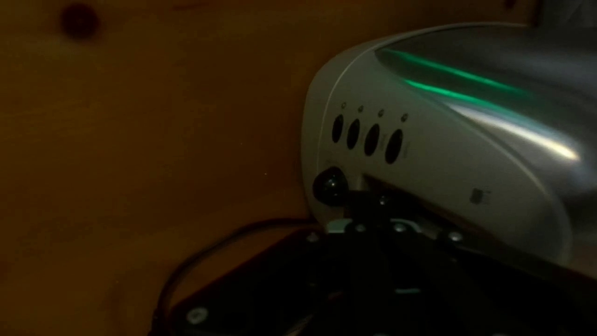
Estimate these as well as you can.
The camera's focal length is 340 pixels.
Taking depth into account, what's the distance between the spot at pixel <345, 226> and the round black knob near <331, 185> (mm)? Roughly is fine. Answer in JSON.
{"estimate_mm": 74}
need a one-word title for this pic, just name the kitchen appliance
Toaster
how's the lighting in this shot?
It's quite dark, with much of the frame in shadow.
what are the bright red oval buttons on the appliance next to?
The oval buttons aren't red, they're black, and they sit in a row near the round knob.
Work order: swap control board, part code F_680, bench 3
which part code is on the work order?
The part code is F_680.
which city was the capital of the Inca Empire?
Cusco was the capital of the Inca Empire.
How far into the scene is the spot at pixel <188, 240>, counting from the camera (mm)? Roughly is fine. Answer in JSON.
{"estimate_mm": 259}
